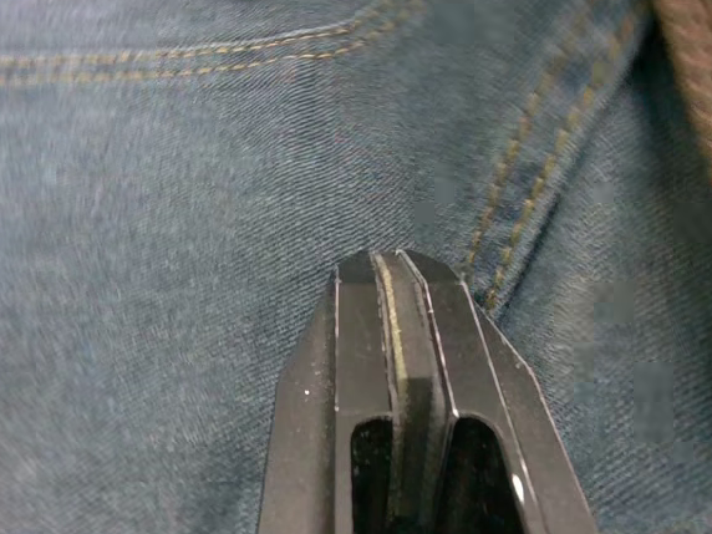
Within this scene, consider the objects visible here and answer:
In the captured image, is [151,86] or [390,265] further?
[151,86]

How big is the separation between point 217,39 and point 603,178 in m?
0.09

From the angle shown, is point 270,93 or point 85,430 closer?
point 85,430

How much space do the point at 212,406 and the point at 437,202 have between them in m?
0.06

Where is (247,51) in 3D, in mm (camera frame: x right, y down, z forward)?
(-25, -50, 111)

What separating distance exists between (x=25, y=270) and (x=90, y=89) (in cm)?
4.5

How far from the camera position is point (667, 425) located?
0.244 ft

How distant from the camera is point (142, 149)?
0.345 feet

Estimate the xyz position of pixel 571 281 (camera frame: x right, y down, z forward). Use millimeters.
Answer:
(38, 3, 85)

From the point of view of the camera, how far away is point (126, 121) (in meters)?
0.11

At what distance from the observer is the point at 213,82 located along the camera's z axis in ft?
0.36

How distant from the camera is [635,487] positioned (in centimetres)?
7.0

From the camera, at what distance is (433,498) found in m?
0.06

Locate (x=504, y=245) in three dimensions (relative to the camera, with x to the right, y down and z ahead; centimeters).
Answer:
(2.6, -0.4, 8.7)

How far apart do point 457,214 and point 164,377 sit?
63 mm

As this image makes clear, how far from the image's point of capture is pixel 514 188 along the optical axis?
3.49 inches

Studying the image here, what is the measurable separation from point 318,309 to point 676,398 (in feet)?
0.19

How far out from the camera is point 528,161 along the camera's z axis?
89 mm

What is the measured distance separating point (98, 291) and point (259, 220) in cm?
3.4

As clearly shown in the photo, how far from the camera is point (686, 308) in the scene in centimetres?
7.9

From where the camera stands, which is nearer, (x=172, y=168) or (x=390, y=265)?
(x=390, y=265)
